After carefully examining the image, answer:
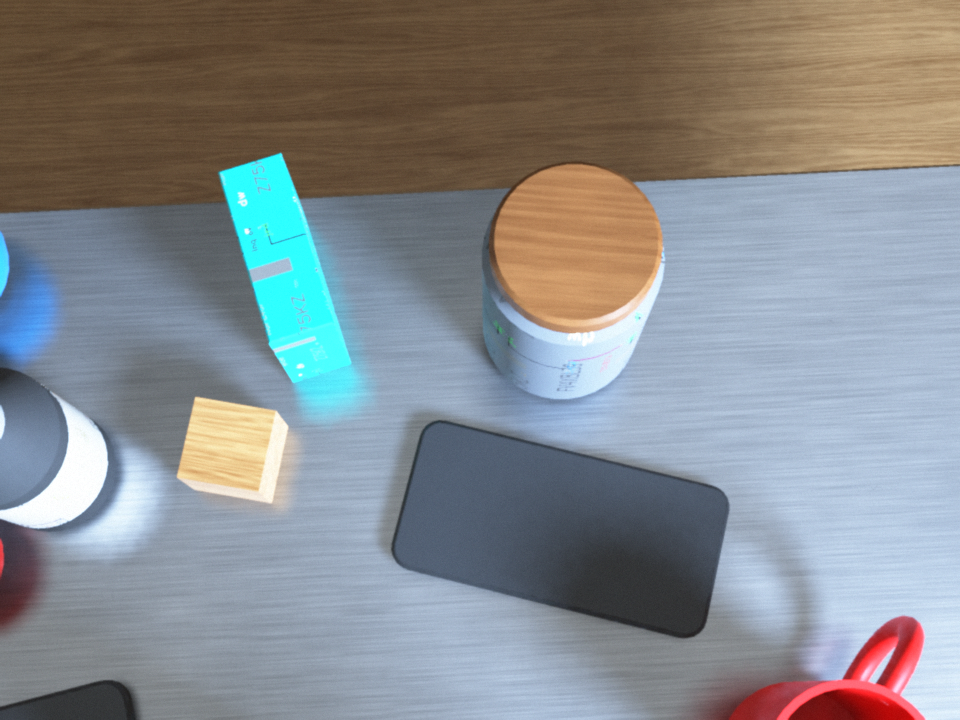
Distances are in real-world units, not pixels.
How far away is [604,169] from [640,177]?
2.701 ft

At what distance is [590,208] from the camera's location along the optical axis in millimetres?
527

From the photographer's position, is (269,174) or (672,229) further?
(672,229)

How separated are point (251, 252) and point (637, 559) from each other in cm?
22.0

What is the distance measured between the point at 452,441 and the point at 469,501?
2.9 cm

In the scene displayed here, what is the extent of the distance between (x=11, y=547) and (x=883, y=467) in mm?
407

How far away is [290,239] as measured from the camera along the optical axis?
579 millimetres

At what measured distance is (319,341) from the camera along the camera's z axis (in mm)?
589

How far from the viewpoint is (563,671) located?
60.8 cm

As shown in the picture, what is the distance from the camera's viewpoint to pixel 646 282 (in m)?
0.52

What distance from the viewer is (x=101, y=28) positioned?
1.38m

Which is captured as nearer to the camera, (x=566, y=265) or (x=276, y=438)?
(x=566, y=265)

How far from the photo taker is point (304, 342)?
1.913ft

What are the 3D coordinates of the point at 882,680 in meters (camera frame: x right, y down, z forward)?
(0.157, 0.125, 0.525)

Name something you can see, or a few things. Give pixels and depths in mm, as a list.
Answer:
- phone (561, 529): 615 mm
- jar (569, 278): 520 mm

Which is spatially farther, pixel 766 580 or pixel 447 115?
pixel 447 115

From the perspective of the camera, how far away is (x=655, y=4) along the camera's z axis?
138.4cm

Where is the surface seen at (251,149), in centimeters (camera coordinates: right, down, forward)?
(-22.9, -21.1, 134.9)
